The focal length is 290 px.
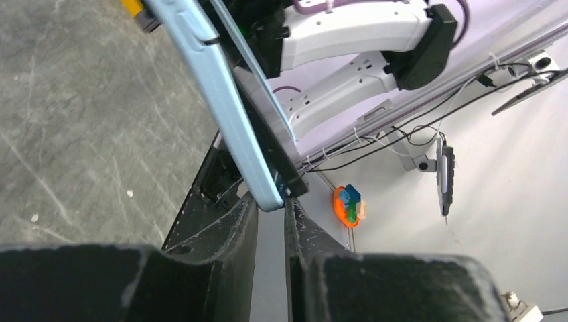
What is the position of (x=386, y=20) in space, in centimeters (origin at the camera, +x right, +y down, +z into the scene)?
(11.2, -15.4, 31.1)

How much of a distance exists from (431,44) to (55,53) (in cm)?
48.5

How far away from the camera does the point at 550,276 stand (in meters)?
1.48

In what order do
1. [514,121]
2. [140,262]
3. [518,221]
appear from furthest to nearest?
[518,221], [514,121], [140,262]

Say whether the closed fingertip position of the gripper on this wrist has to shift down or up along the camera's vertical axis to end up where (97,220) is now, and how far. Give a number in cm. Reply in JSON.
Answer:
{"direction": "down", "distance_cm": 4.9}

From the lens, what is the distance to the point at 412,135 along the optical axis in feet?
2.68

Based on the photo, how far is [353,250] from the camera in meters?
0.91

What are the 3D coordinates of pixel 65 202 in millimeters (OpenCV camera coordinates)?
(-238, 44, 313)

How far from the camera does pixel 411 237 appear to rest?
1314 mm

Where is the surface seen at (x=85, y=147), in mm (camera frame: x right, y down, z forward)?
(-248, -19, 359)

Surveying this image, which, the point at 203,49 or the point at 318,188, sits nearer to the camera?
the point at 203,49

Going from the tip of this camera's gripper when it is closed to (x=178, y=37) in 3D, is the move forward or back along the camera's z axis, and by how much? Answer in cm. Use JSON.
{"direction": "back", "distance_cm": 5.5}

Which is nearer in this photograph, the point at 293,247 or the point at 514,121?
the point at 293,247

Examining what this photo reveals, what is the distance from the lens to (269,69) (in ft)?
1.00

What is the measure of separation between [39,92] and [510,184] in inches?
56.36

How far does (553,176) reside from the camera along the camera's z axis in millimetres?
1095

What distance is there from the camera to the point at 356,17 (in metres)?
0.30

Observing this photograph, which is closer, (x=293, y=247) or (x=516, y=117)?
(x=293, y=247)

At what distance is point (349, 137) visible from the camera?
0.82 metres

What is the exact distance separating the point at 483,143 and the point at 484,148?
25mm

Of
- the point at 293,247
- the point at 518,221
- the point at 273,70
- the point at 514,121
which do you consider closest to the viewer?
the point at 293,247

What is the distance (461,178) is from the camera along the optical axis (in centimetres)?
111.1

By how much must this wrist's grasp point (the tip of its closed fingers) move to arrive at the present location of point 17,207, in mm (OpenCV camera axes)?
(-251, 26, 128)

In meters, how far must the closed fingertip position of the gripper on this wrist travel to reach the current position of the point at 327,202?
0.77

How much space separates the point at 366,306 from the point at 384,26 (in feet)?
1.13

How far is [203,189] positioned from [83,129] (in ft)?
0.62

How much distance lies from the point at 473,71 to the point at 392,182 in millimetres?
541
